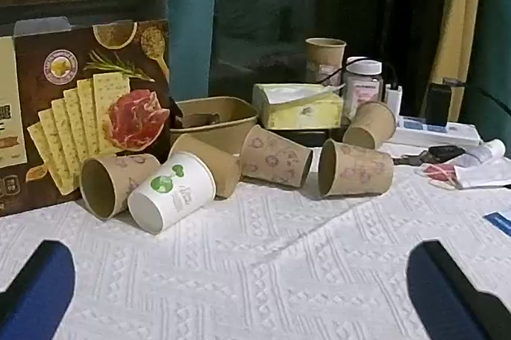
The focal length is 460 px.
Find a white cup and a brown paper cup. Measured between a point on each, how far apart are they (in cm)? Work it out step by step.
White cup: pixel (179, 188), depth ≈ 49.9 cm
Brown paper cup: pixel (271, 157), depth ≈ 59.2 cm
Gap in the image plane ≈ 11.0 cm
Depth gap = 59.2 − 49.9 = 9.3 cm
Total distance = √(gap in the image plane² + depth gap²) = √(11.0² + 9.3²) = 14.4 cm
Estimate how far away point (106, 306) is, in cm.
38.2
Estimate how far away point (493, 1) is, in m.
1.078
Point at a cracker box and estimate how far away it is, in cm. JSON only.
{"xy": [18, 86], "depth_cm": 47.2}
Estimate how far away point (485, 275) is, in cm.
42.1
